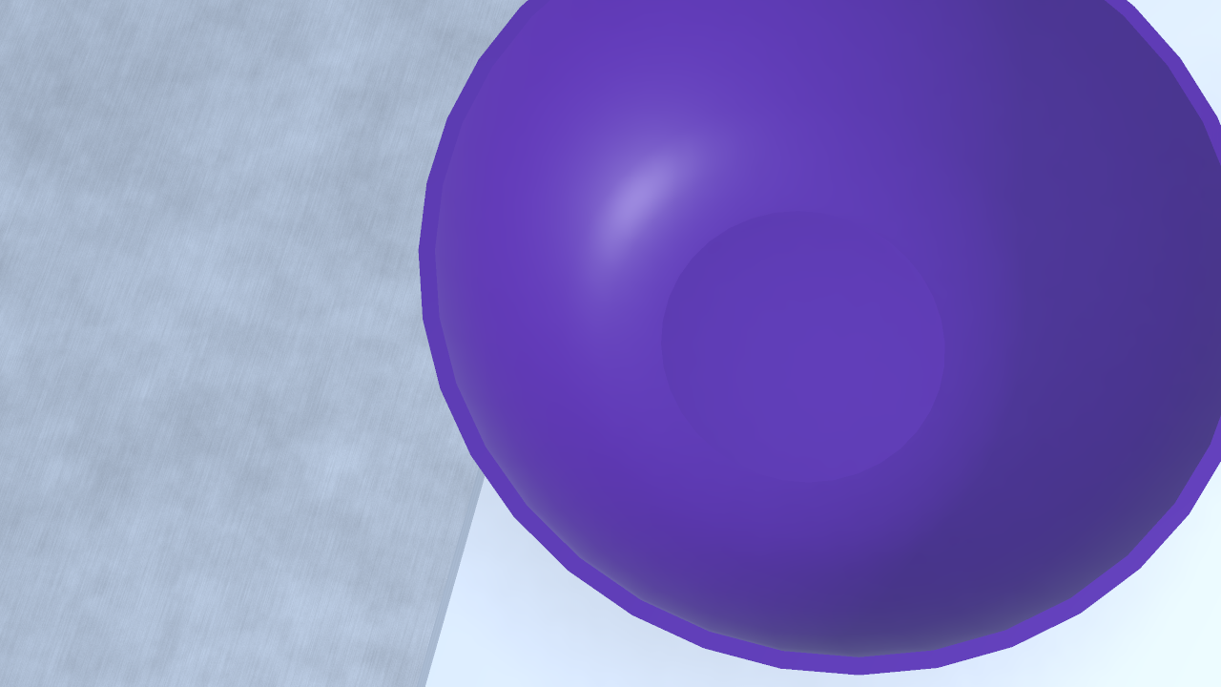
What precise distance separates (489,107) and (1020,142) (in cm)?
11.3

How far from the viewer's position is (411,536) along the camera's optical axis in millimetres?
1251

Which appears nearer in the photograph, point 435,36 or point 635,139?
point 635,139

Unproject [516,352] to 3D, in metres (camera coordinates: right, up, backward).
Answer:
(-0.019, -0.002, -0.339)

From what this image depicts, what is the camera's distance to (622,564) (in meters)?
0.317

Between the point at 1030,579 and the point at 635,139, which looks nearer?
the point at 1030,579

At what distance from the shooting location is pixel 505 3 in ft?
4.531

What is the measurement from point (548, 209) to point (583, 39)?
3.6 centimetres

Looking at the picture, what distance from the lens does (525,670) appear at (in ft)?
1.138

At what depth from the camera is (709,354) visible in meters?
0.363

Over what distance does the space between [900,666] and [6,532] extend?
108.5 cm

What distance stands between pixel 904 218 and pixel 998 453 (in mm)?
56

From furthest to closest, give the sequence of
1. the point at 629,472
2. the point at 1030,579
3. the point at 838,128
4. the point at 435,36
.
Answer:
the point at 435,36, the point at 838,128, the point at 629,472, the point at 1030,579

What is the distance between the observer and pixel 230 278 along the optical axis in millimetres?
1310

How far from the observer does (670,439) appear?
1.167 ft

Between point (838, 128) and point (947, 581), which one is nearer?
point (947, 581)

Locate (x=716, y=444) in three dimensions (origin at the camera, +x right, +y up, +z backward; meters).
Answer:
(0.022, -0.021, -0.357)

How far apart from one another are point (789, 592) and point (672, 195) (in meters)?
0.092

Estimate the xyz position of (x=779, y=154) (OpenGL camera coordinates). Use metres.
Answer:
(0.037, 0.041, -0.373)

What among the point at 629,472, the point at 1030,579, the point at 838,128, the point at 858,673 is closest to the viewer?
the point at 858,673

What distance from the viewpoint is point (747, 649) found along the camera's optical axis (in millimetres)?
287

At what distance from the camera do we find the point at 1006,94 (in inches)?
13.93

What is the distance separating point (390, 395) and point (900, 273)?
3.097ft
